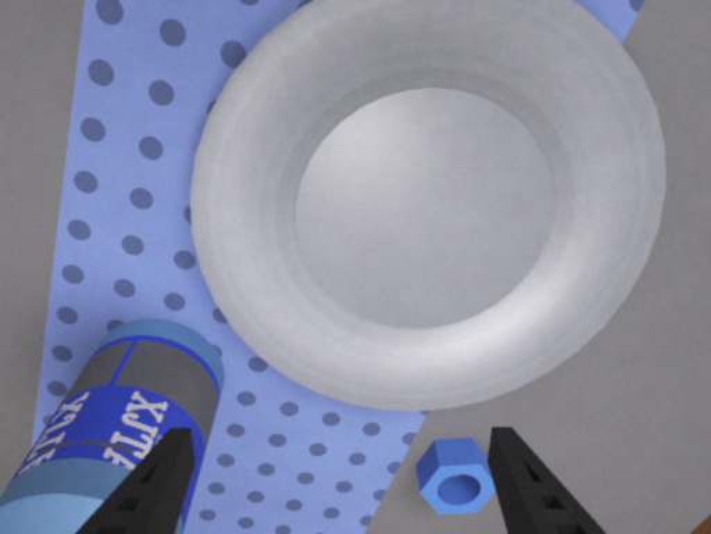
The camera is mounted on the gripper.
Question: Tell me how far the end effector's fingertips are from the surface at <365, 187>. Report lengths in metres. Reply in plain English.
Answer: Straight-line range from the fingertips to the surface at <365, 187>: 0.151 m.

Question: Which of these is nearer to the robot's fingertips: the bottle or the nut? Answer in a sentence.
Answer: The fingertips lie closer to one of the bottle and the nut: the bottle.

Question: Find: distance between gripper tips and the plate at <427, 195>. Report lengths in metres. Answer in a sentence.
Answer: The plate sits 0.156 m from the gripper's fingertips.

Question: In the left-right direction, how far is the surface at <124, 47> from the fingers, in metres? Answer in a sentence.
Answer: The left/right gap between the gripper fingers and the surface at <124, 47> measures 0.087 m to the left.

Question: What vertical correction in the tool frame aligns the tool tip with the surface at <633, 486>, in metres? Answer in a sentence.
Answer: To bring the jaws onto the surface at <633, 486> vertically in the wrist view, the gripper should travel 0.184 m down.

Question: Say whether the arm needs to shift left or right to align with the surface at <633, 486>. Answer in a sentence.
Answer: Horizontally, the surface at <633, 486> is offset from the gripper to the right.

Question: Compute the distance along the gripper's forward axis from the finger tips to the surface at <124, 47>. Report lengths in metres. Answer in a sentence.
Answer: Measured along the approach axis, the fingertips are short of the surface at <124, 47> by 0.149 m.

